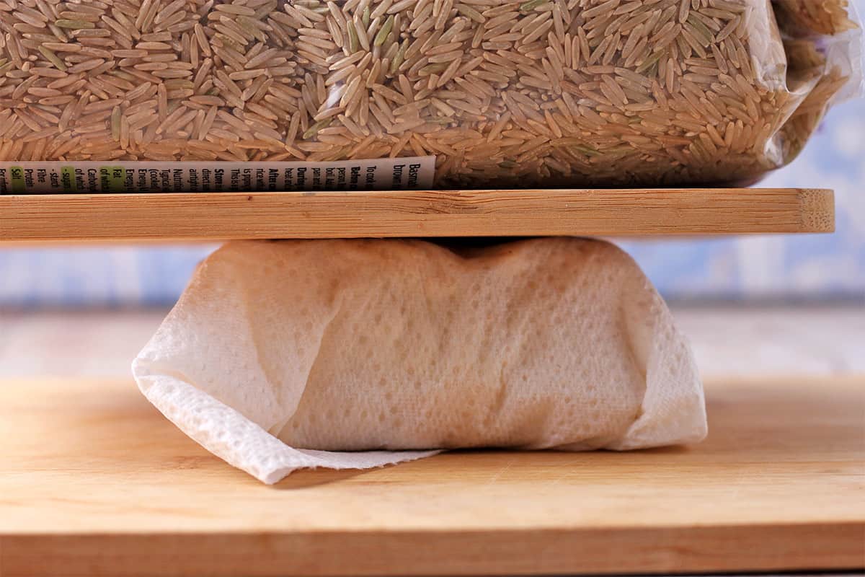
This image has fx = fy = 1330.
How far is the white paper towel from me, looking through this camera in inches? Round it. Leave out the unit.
11
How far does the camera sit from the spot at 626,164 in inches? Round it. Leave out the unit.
11
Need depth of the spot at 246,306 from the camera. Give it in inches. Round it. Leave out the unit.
11
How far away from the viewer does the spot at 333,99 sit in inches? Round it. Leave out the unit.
11
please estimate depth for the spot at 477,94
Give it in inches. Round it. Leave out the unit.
11
